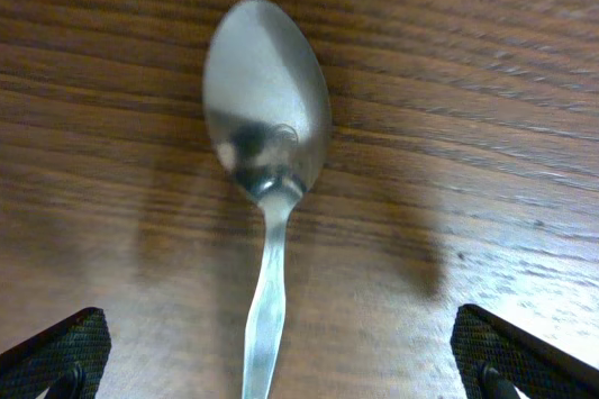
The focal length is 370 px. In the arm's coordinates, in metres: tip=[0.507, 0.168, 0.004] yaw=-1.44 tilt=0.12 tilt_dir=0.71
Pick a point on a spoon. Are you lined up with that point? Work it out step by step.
Spoon: at (268, 116)
Where the gripper would land: (280, 316)
Offset right in the picture: about -0.003 m
Offset up in the picture: about 0.054 m
Picture right, in the arm's axes = (cos(yaw), sin(yaw)) = (cos(-1.44), sin(-1.44)) = (0.130, -0.991)
Picture up, in the arm's axes = (-sin(yaw), cos(yaw)) = (0.991, 0.130)
Move = offset right * picture right + offset up * picture up = -0.003 * (0.130, -0.991) + 0.054 * (0.991, 0.130) = (0.053, 0.010) m
Target = tip + move = (0.507, 0.168) + (0.053, 0.010) = (0.560, 0.178) m
Distance to move = sqrt(0.053^2 + 0.010^2) = 0.054 m
Lined up (within 0.02 m)? 0.054 >= 0.02, so no
